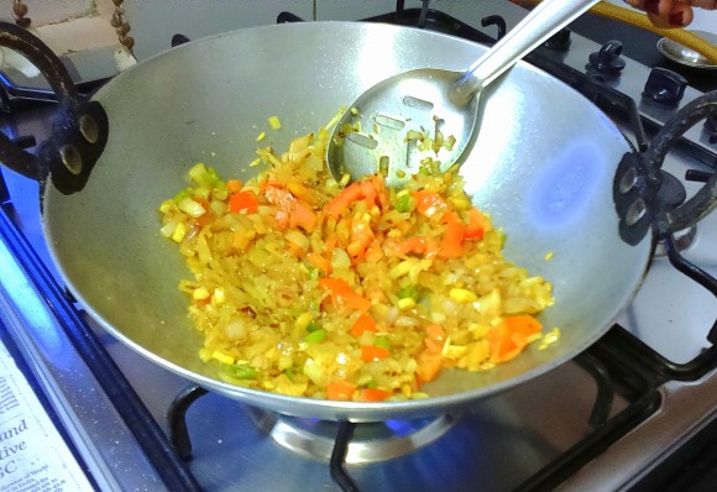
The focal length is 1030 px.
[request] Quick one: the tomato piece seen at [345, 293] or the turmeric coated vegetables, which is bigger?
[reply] the turmeric coated vegetables
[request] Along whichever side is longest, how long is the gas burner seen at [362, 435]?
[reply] 10 centimetres
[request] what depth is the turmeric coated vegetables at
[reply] 56 centimetres
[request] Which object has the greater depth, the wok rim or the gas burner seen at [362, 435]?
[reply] the gas burner
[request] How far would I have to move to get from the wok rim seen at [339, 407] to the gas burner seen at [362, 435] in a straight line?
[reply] 8 centimetres
